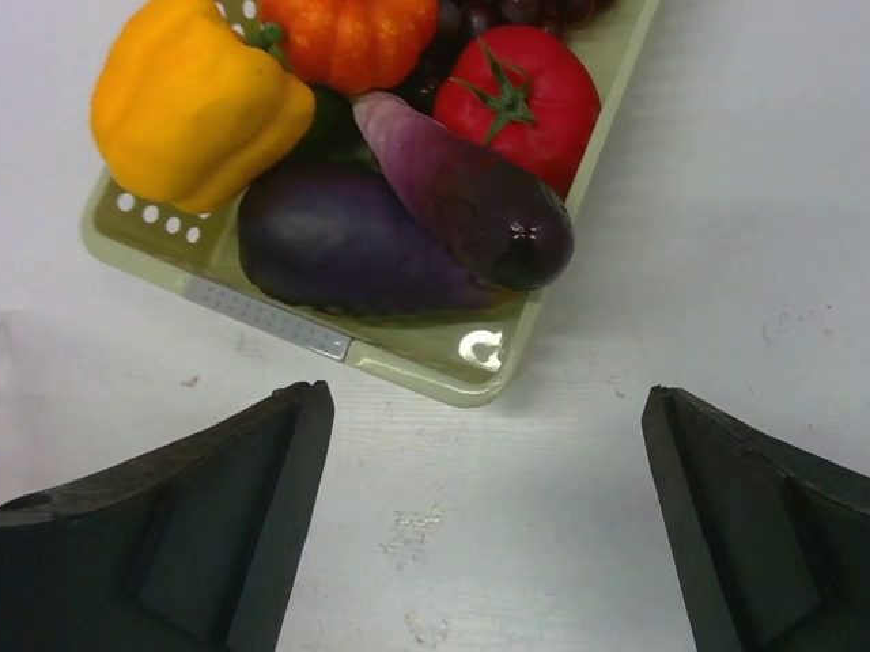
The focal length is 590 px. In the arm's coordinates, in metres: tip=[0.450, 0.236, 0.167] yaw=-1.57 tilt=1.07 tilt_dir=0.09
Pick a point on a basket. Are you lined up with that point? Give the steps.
Basket: at (451, 356)
Where the gripper would land if lowered straight down: (536, 418)
Error right in the picture ~ -0.044 m
Error up in the picture ~ 0.032 m
Picture right, in the arm's axes = (cos(yaw), sin(yaw)) = (cos(-1.57), sin(-1.57)) = (0.001, -1.000)
Picture up, in the arm's axes = (-sin(yaw), cos(yaw)) = (1.000, 0.001)
Move = error right * picture right + error up * picture up = -0.044 * (0.001, -1.000) + 0.032 * (1.000, 0.001) = (0.032, 0.044) m
Goal = tip + move = (0.450, 0.236) + (0.032, 0.044) = (0.482, 0.280) m
Length of the move = sqrt(0.032**2 + 0.044**2) = 0.054 m
Lined up (within 0.02 m)? 0.054 >= 0.02, so no
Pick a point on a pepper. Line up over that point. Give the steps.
Pepper: at (203, 109)
Where the gripper would land if lowered straight down: (536, 418)
Error right in the picture ~ -0.119 m
Error up in the picture ~ 0.114 m
Picture right, in the arm's axes = (cos(yaw), sin(yaw)) = (cos(-1.57), sin(-1.57)) = (0.001, -1.000)
Picture up, in the arm's axes = (-sin(yaw), cos(yaw)) = (1.000, 0.001)
Move = error right * picture right + error up * picture up = -0.119 * (0.001, -1.000) + 0.114 * (1.000, 0.001) = (0.114, 0.119) m
Goal = tip + move = (0.450, 0.236) + (0.114, 0.119) = (0.564, 0.355) m
Length of the move = sqrt(0.114**2 + 0.119**2) = 0.165 m
Already lined up (within 0.02 m)? 0.165 >= 0.02, so no
